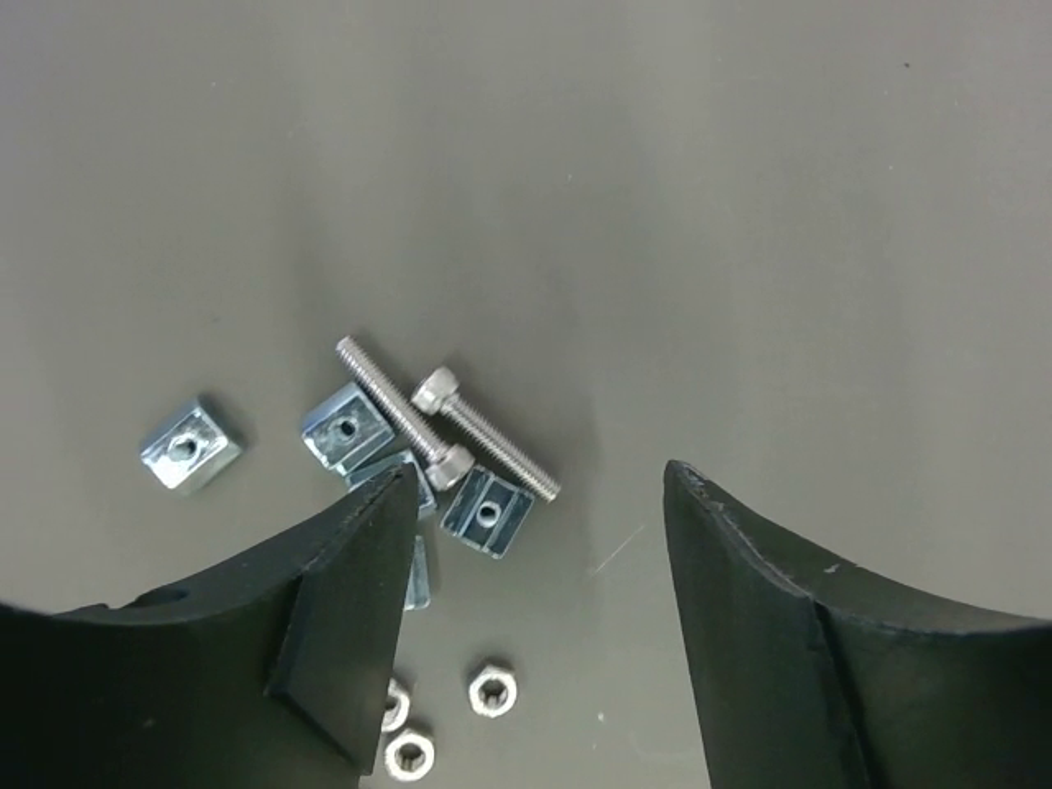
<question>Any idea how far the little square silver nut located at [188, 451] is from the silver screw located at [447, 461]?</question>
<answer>6.8 centimeters</answer>
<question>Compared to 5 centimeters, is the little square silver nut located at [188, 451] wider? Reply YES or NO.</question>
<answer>NO</answer>
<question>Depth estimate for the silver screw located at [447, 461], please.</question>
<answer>Its depth is about 17.4 centimeters.</answer>
